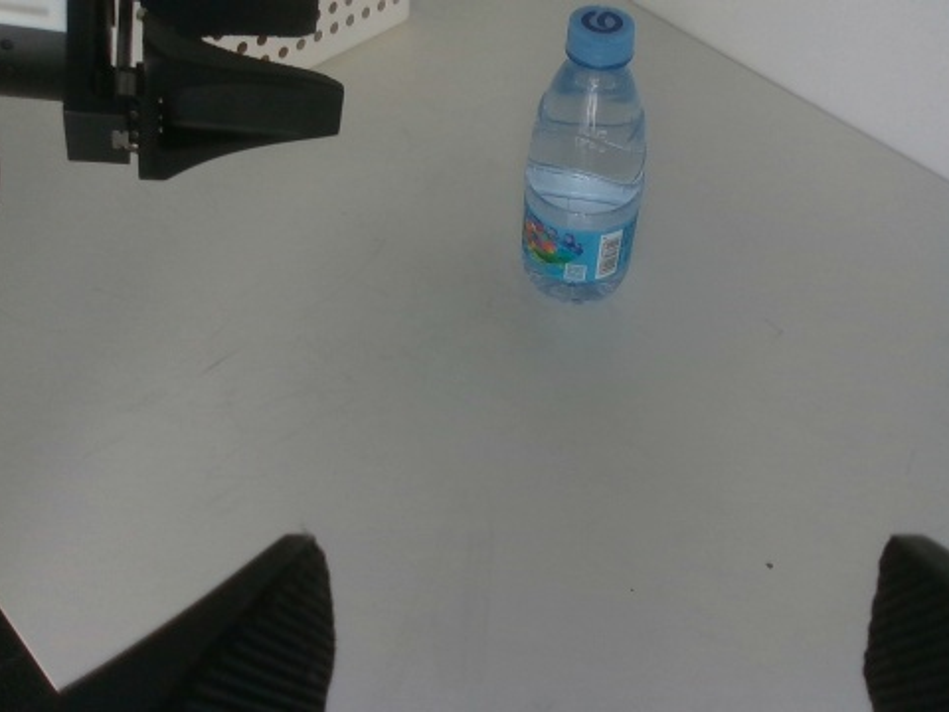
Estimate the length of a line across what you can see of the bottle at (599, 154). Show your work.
Actual size: about 5.9 cm
Endpoints: (529, 150), (644, 157)
Size in pixels = sqrt((644 - 529)^2 + (157 - 150)^2) = 115 px
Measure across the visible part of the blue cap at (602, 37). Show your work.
Actual size: about 3.1 cm
Endpoints: (568, 37), (633, 37)
Size in pixels = 633 - 568 = 65 px
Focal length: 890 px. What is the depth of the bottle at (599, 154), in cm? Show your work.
Depth = focal length * actual size / size in pixels = 890 * 5.9 / 115 = 45.7 cm
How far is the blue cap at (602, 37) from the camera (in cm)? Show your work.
Depth = focal length * actual size / size in pixels = 890 * 3.1 / 65 = 42.4 cm
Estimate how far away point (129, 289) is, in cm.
51.2
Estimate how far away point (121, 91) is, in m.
0.316
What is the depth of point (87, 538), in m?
0.413
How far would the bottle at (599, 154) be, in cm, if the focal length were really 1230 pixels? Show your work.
Depth = focal length * actual size / size in pixels = 1230 * 5.9 / 115 = 63.1 cm
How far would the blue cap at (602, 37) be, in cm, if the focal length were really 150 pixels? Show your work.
Depth = focal length * actual size / size in pixels = 150 * 3.1 / 65 = 7.2 cm
